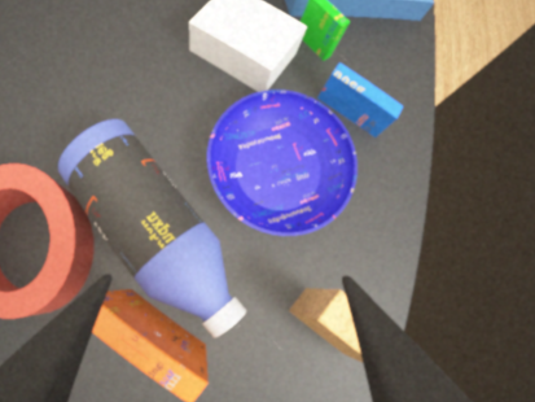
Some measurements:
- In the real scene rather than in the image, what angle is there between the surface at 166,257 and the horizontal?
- 6°
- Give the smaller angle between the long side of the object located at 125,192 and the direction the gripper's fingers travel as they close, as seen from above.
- 50°
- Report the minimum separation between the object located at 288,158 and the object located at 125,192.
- 2 cm
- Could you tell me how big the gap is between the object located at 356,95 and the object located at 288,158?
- 2 cm
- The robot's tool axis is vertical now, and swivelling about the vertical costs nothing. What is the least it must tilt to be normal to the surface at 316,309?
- 89°
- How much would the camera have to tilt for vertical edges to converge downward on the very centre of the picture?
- 16°
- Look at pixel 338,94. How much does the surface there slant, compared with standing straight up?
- 0°
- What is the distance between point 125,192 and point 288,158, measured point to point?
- 14 cm
